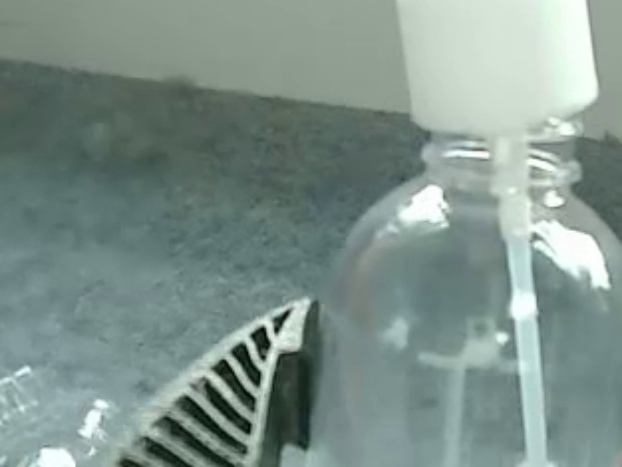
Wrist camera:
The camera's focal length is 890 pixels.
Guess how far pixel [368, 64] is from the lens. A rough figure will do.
~49 centimeters
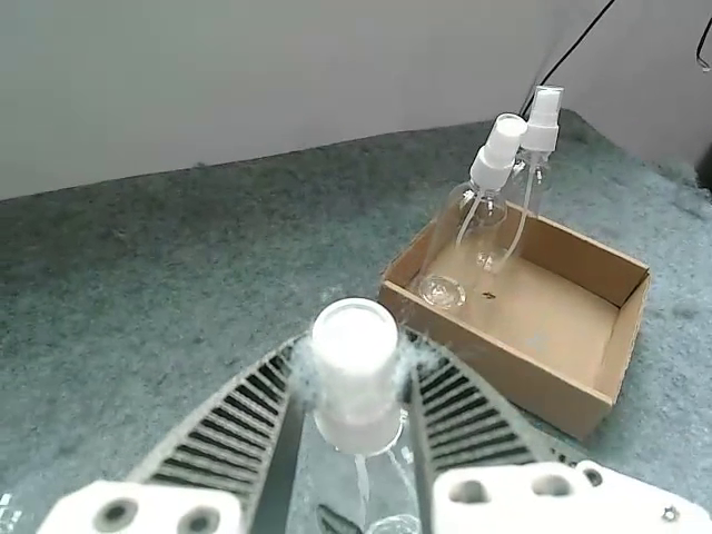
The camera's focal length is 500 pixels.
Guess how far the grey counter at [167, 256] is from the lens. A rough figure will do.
~37 centimeters
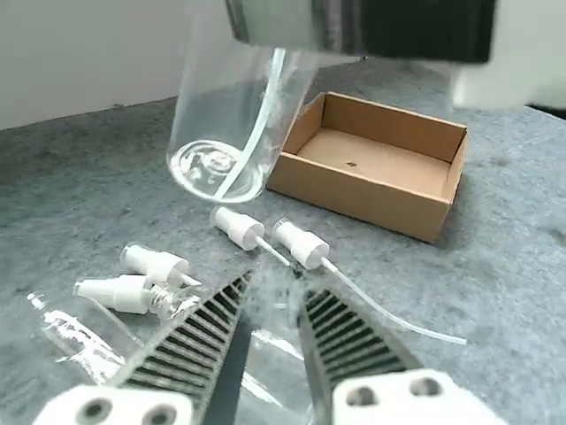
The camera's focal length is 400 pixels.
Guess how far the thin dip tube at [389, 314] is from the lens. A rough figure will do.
~24 centimeters
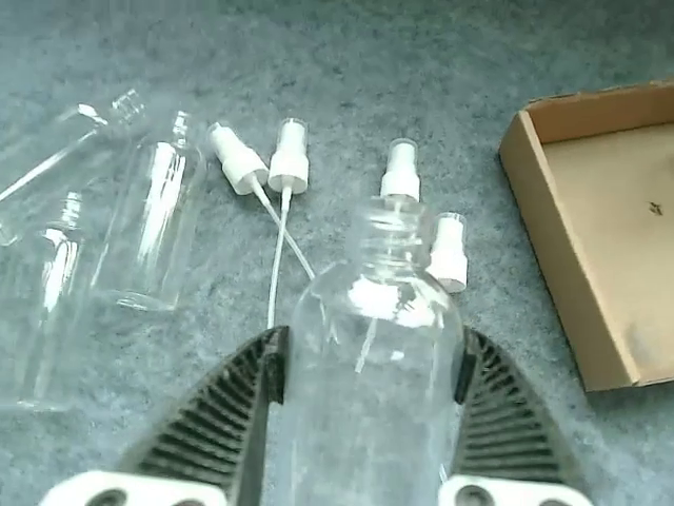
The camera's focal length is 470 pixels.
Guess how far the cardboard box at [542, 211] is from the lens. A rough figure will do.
~25 centimeters
